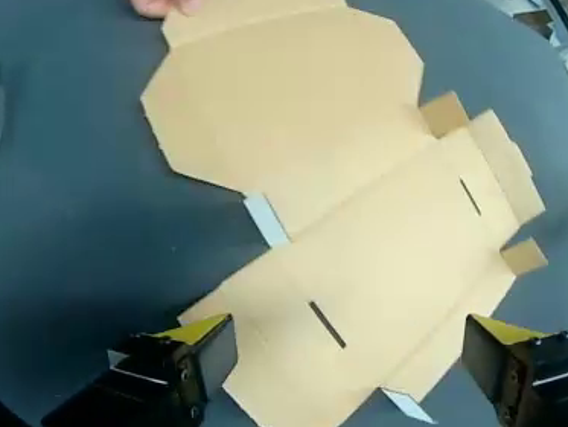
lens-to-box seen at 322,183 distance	24.1 centimeters
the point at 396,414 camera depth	21.7 centimeters
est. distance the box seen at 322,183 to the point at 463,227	15.1 centimeters
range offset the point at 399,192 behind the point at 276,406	6.4 centimeters
